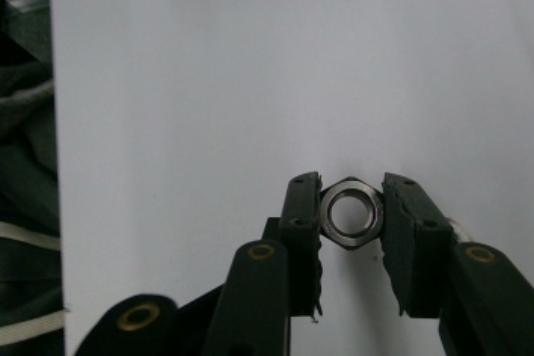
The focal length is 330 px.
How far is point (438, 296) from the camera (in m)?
0.07
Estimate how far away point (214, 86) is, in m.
0.15
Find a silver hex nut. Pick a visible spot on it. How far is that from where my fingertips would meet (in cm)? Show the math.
Where the fingertips would meet: at (343, 193), depth ≈ 11.2 cm
Silver hex nut: at (352, 186), depth ≈ 9.7 cm
Forward = object depth − fingertip depth = 9.7 − 11.2 = -1.5 cm
Right of the fingertips ≈ 0.1 cm
Down from the fingertips ≈ -0.3 cm
Straight-line distance = √(forward² + right² + down²) = √((-1.5)² + 0.1² + (-0.3)²) = 1.5 cm
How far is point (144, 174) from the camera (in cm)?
14.7
